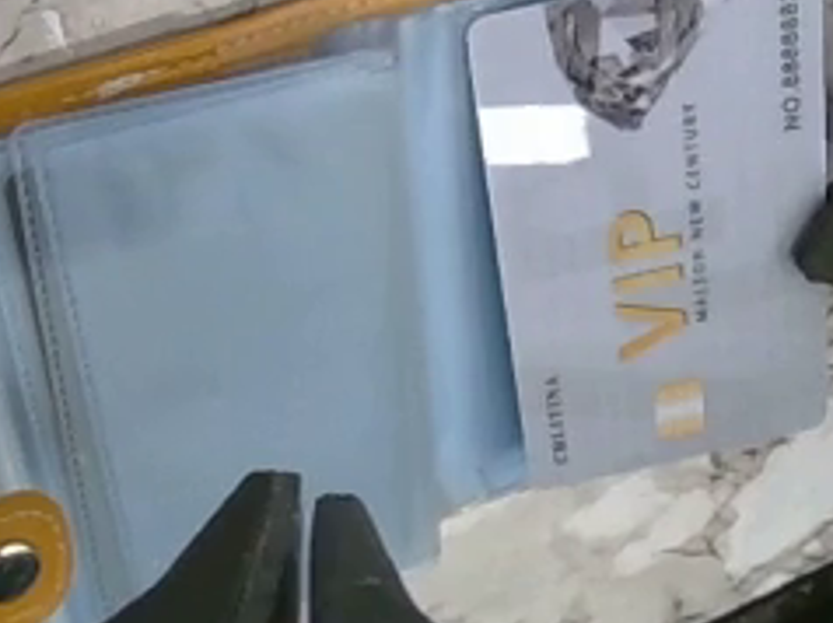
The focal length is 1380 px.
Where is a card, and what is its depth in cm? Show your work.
Pixel: (649, 117)
Edges: (498, 243), (820, 196)
Span in pixels = √((820 − 498)² + (243 − 196)²) = 325 px
True span ≈ 5.4 cm
Distance = focal length × true span / span in pixels = 1380 × 5.4 / 325 = 22.9 cm
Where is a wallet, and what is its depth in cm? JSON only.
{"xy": [145, 274], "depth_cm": 18.9}
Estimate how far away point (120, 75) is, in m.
0.182
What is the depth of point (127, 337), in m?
0.193
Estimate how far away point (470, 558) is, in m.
0.268
